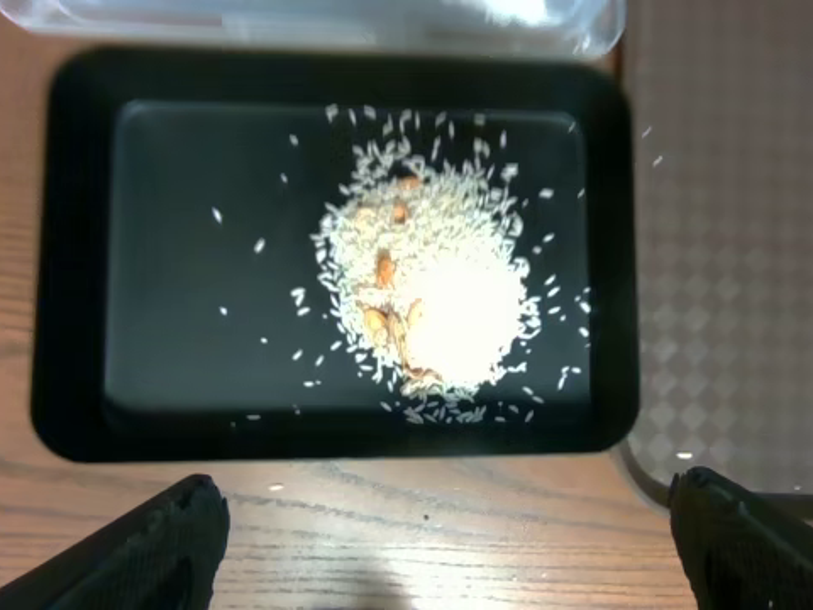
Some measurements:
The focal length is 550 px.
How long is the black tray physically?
27.5cm
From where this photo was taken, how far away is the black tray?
27.4cm
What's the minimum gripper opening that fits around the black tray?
19.4cm
